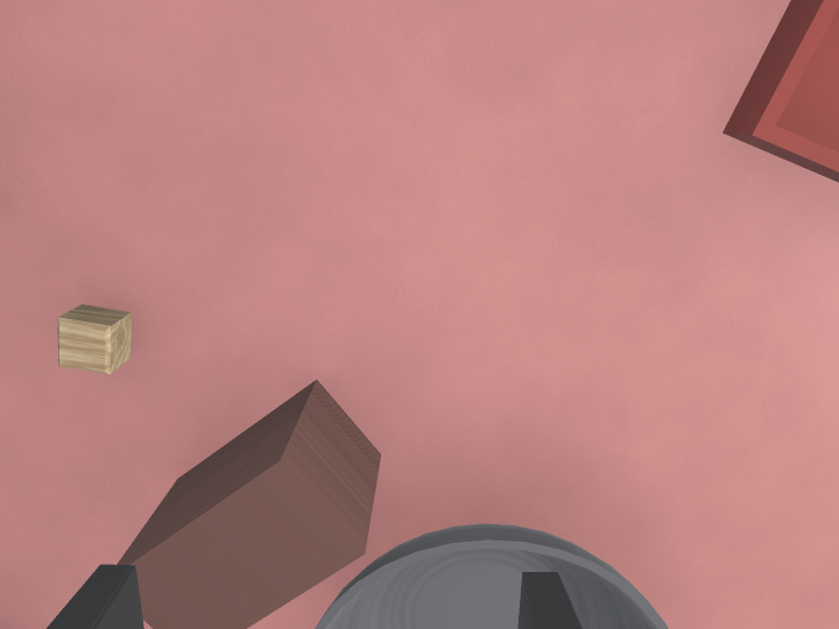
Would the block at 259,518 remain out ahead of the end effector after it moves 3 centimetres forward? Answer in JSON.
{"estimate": true}

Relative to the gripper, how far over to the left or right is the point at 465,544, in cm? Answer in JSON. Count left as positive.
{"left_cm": -3.1}

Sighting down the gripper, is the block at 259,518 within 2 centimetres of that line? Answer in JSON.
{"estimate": false}

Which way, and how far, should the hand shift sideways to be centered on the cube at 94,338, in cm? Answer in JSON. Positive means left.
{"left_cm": 8.7}

